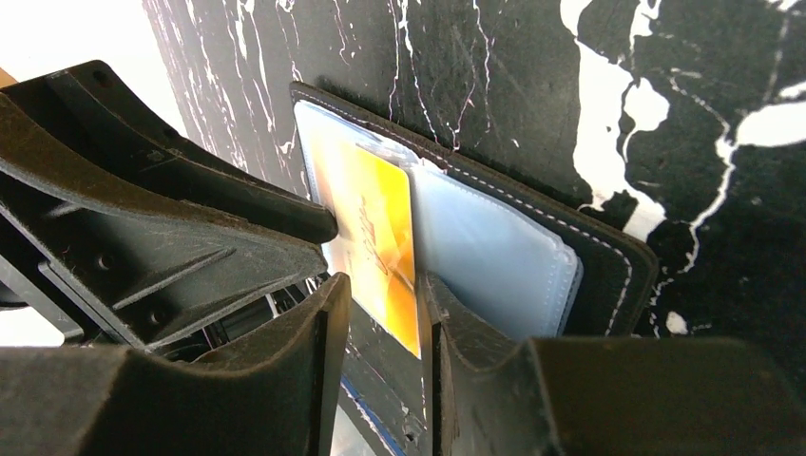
Is the card holder seen at [620, 260] at a distance of at most 20cm from the gripper's fingertips, in a straight line? Answer yes or no.
Yes
The card holder seen at [620, 260] doesn't move. Which way, right or left, does the tan credit card seen at [362, 184] need to travel in the image to reach it?
Right
Is the card holder seen at [620, 260] at a larger or smaller distance from the camera than the tan credit card seen at [362, 184]? Say farther or closer.
Closer
